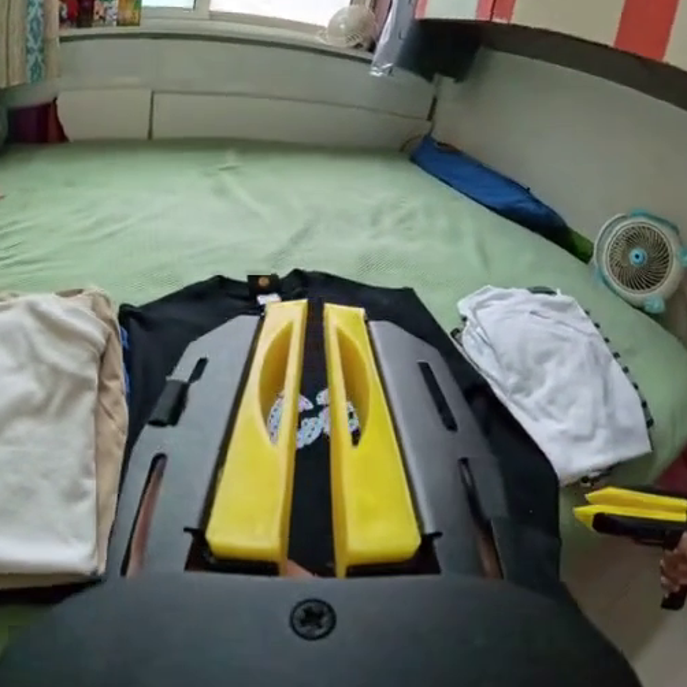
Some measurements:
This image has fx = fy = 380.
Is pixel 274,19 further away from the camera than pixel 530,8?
Yes.
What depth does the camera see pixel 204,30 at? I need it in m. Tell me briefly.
It's 1.13 metres away.
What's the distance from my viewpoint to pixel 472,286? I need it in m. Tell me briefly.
Depth: 0.85 metres.
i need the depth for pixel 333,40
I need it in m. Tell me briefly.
1.43 metres, roughly.
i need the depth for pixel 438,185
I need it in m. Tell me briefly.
It's 1.46 metres away.
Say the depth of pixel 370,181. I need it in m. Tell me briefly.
1.33 metres or so.
